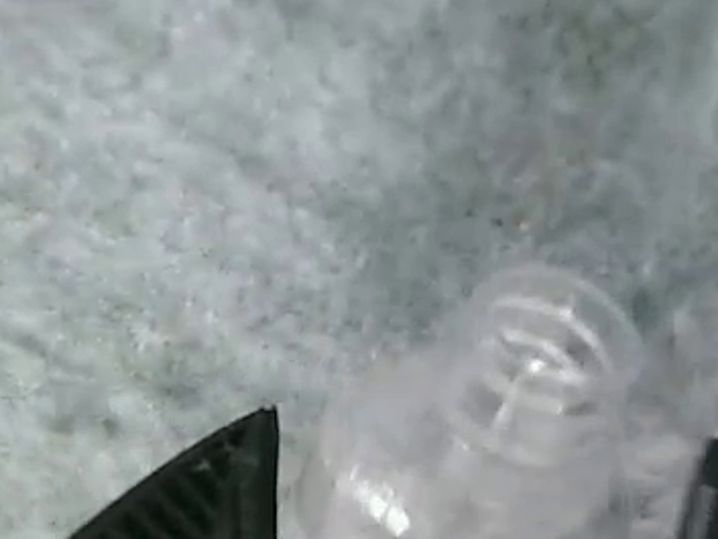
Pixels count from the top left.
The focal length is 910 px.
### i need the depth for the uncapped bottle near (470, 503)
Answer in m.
0.143 m

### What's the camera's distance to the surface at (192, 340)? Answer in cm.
13.8 cm

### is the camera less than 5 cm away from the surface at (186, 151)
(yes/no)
no

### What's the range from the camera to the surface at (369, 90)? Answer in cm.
11.2 cm

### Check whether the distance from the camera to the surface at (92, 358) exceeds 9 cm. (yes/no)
yes

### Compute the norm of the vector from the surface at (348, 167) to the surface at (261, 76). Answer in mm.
16 mm

